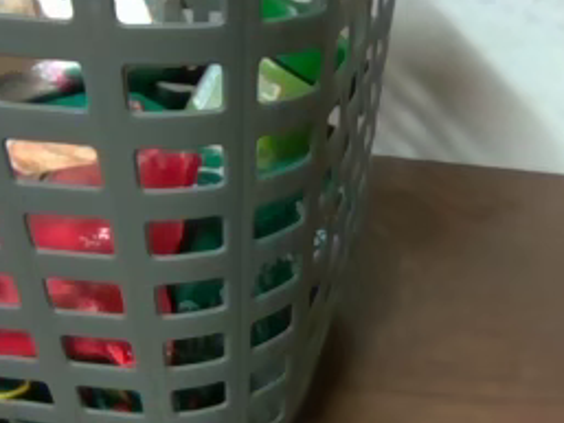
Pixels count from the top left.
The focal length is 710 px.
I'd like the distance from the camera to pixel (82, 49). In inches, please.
7.2 in
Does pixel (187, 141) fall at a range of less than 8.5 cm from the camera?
No
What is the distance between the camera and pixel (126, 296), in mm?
222 mm
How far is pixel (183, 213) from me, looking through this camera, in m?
0.206 m
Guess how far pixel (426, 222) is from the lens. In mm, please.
516 mm
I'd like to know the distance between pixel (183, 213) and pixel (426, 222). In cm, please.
33.8 cm
